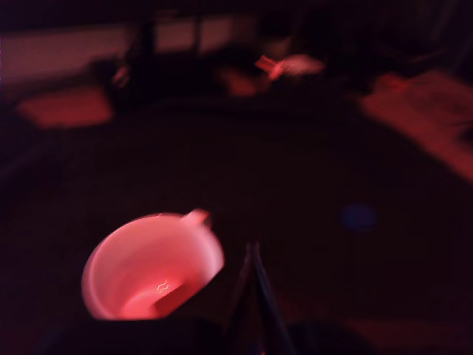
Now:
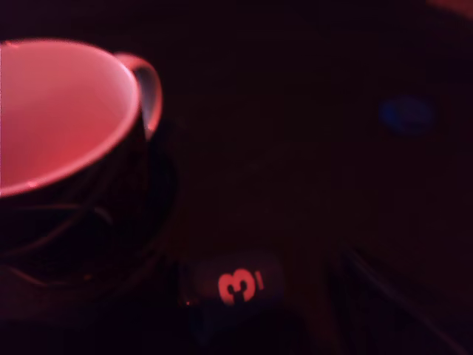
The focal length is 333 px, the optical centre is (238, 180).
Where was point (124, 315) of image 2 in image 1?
out of view
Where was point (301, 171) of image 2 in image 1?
[298, 267]
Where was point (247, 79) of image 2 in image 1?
[251, 194]
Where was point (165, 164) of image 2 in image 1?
hidden
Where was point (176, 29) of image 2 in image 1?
[193, 152]
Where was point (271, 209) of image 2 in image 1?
[283, 297]
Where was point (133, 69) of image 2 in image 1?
[201, 223]
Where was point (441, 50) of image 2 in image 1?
[379, 161]
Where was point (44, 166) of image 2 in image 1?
[141, 283]
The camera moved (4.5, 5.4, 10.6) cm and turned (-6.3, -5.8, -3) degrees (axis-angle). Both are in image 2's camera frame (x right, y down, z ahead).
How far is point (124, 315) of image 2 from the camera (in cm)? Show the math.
Match in image 1: out of view, so can't triangulate
Estimated depth ≈ 14.2 cm
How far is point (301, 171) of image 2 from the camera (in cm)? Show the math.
Match in image 1: (298, 267)
Lens distortion: small
Without the rotation = (298, 267) rotated by (6.3, 5.8, 3) degrees = (328, 234)
Parallax in y = 234 - 171 = 63 px
Pixels from centre = 234 - 180 = 54 px
Depth = (focal length × move down - pixels from centre × move ahead) / parallax = (333 × 5.4 - 54 × 10.6) / 63 = (1798.2 - 572.4) / 63 = 1225.8 / 63 = 19.5 cm
